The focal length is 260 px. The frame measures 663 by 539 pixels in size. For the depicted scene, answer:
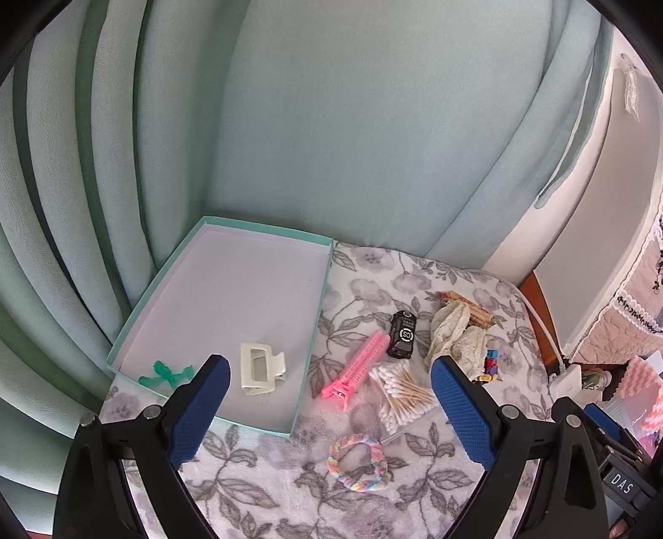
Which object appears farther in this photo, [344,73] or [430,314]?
[430,314]

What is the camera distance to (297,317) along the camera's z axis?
32.8 centimetres

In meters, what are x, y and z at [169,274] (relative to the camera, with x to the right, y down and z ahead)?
(-0.239, 0.004, 0.329)

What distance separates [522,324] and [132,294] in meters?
0.631

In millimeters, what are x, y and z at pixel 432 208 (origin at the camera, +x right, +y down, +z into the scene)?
(158, -97, 377)

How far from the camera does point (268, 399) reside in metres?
0.245

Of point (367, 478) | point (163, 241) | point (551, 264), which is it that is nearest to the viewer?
point (367, 478)

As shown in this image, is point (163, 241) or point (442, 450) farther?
point (163, 241)

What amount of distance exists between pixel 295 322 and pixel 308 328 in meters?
0.019

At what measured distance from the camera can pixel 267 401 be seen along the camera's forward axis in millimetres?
245

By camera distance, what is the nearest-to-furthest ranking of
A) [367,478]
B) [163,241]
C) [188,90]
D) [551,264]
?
[367,478]
[188,90]
[163,241]
[551,264]

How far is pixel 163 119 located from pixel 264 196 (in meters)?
0.208

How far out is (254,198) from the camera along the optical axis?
0.397m

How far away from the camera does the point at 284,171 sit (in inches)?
14.16

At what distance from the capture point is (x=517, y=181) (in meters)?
0.292

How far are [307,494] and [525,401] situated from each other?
1.089ft

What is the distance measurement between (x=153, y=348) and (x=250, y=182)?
278 mm

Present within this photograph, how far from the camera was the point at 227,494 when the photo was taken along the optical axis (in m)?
0.162

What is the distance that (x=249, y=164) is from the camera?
1.156 ft

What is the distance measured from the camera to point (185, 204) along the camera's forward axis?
1.110 feet

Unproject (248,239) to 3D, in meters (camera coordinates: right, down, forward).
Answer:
(-0.140, -0.051, 0.419)

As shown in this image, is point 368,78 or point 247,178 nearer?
point 368,78
